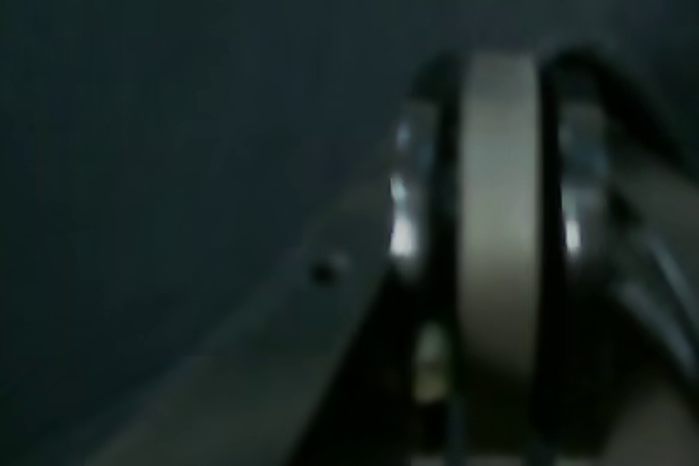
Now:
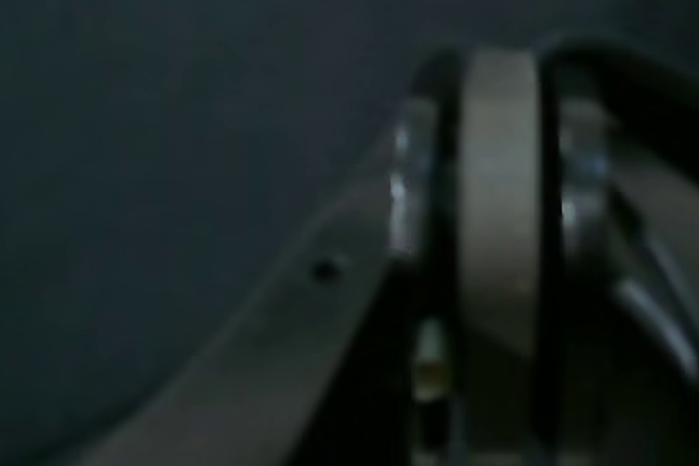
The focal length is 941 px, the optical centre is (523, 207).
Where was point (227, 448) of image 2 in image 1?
on the gripper
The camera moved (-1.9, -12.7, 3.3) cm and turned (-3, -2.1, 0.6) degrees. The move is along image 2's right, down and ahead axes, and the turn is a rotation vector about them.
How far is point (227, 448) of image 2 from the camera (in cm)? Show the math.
In image 1: it moves with the camera, so can't triangulate
Estimated depth: about 6.5 cm
